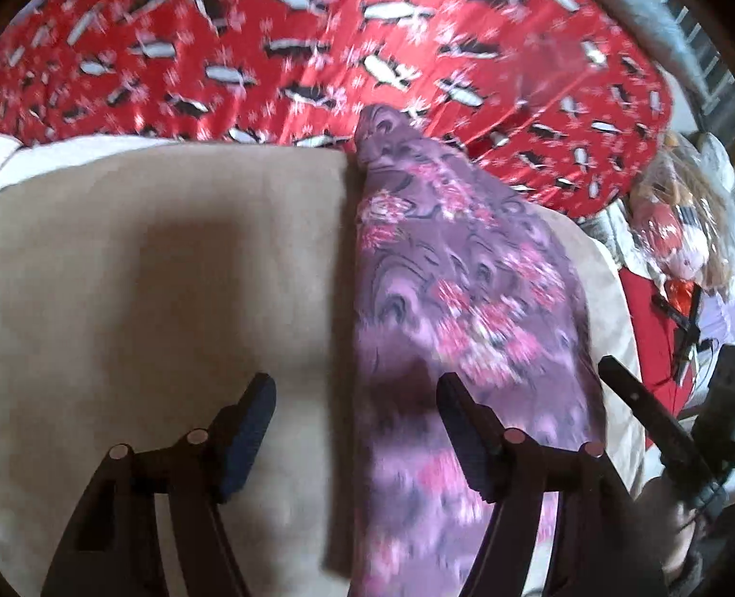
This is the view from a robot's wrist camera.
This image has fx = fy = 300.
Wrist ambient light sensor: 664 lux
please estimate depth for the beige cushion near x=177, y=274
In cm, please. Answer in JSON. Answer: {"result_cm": 11.7}
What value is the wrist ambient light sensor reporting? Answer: The wrist ambient light sensor reads 664 lux.
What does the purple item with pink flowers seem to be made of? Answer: Soft fabric
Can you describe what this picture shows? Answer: Black gripper fingers are held over a beige padded surface with a purple floral cloth lying on it, next to a red penguin-print fabric and some clutter at the right.
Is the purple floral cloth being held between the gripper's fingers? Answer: No
